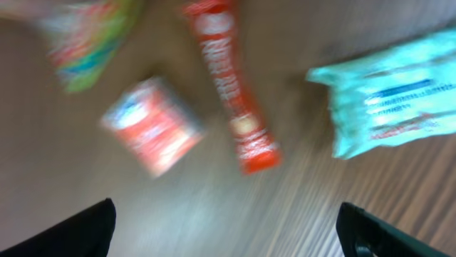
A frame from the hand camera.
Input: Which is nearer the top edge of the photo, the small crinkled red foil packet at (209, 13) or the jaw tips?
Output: The small crinkled red foil packet at (209, 13) is nearer the top of the photo than the jaw tips.
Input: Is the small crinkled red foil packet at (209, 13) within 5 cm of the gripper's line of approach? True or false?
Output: false
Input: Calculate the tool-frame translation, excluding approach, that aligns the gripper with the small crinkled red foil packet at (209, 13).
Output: Move the gripper 1.3 cm left and 7.7 cm up.
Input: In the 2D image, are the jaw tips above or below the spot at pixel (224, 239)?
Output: The jaw tips appear above the spot at pixel (224, 239) in the 2D image.
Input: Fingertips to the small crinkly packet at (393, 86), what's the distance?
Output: That's about 17.9 cm.
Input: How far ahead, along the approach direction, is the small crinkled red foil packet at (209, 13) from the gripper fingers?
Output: 12.6 cm along the approach axis.
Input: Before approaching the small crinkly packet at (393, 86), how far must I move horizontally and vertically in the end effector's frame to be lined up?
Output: To line the gripper up with the small crinkly packet at (393, 86) in its own frame, it should move 13.7 cm right and 2.4 cm up.
